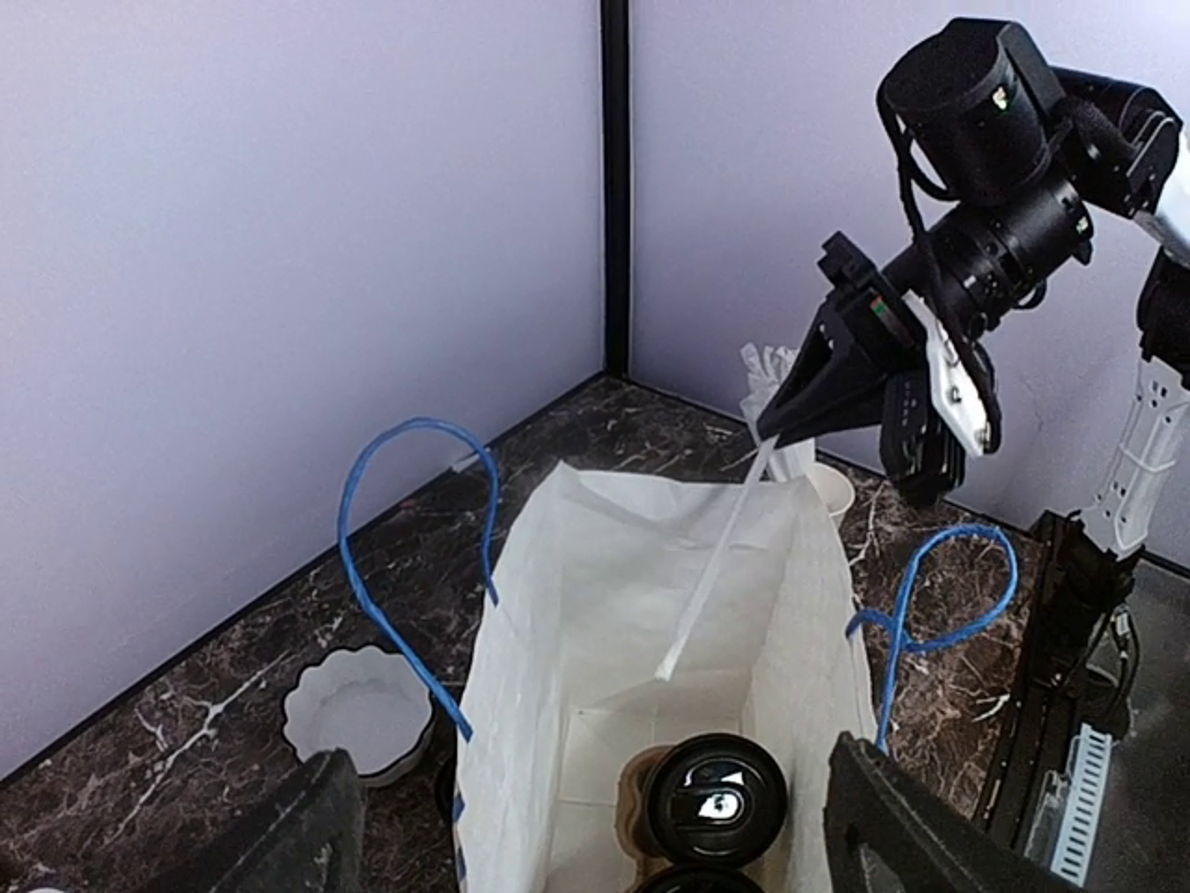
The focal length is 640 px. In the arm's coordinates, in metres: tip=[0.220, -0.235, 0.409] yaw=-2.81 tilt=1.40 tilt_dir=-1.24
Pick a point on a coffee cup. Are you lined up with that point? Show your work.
Coffee cup: pixel (716, 797)
Spot straight below the gripper: below the image
Error right in the image ≈ 0.068 m
Error up in the image ≈ 0.113 m
Image right, in the arm's axes = (cos(yaw), sin(yaw)) = (cos(-2.81), sin(-2.81)) = (-0.946, -0.326)
Image up, in the arm's axes = (-sin(yaw), cos(yaw)) = (0.326, -0.946)
Move = error right × image right + error up × image up = 0.068 × (-0.946, -0.326) + 0.113 × (0.326, -0.946) = (-0.027, -0.129) m
Goal = tip + move = (0.220, -0.235) + (-0.027, -0.129) = (0.193, -0.364) m
Distance to move = √((-0.027)² + (-0.129)²) = 0.132 m
Lined up (within 0.02 m)? 0.132 ≥ 0.02, so no
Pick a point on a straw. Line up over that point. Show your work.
Straw: pixel (716, 568)
Spot straight below the gripper: below the image
Error right in the image ≈ 0.079 m
Error up in the image ≈ 0.246 m
Image right, in the arm's axes = (cos(yaw), sin(yaw)) = (cos(-2.81), sin(-2.81)) = (-0.946, -0.326)
Image up, in the arm's axes = (-sin(yaw), cos(yaw)) = (0.326, -0.946)
Move = error right × image right + error up × image up = 0.079 × (-0.946, -0.326) + 0.246 × (0.326, -0.946) = (0.005, -0.258) m
Goal = tip + move = (0.220, -0.235) + (0.005, -0.258) = (0.225, -0.493) m
Distance to move = √(0.005² + (-0.258)²) = 0.258 m
Lined up already (within 0.02 m)? 0.258 ≥ 0.02, so no
